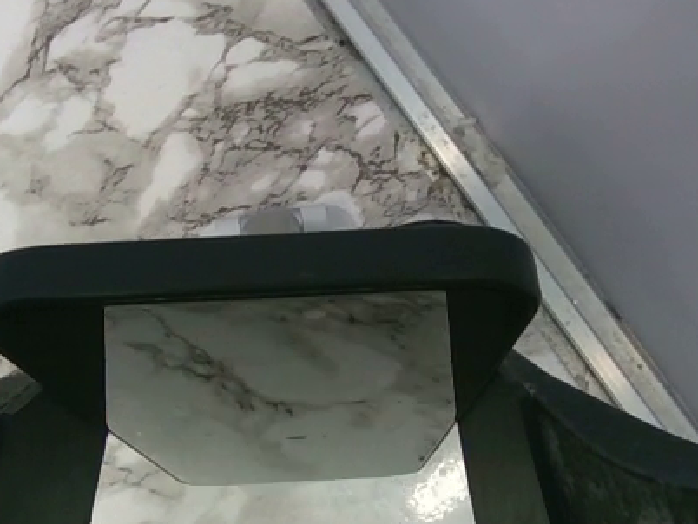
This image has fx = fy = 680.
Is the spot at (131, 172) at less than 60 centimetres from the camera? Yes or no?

Yes

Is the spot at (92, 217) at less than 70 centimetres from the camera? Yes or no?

Yes

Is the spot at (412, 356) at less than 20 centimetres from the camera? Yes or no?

Yes

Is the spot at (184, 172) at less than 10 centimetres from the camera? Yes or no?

No

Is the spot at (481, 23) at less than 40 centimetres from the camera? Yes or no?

Yes

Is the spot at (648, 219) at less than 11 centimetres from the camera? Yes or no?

No

